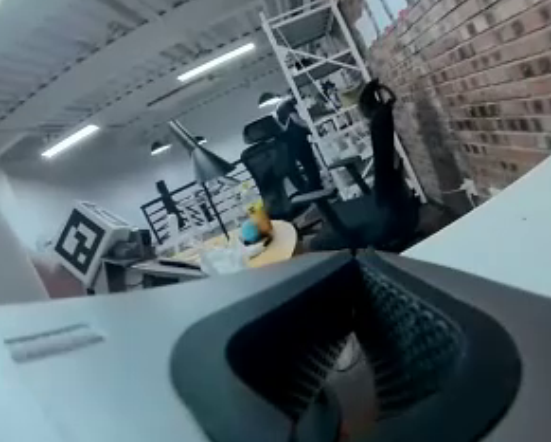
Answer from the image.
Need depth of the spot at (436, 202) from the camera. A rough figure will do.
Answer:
The camera is 203 cm from the spot at (436, 202).
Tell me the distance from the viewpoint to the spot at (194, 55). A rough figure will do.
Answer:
About 416 cm from the camera.
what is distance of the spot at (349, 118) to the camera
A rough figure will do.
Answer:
Roughly 237 cm.
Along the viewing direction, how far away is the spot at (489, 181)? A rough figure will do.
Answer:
Estimated at 108 cm.
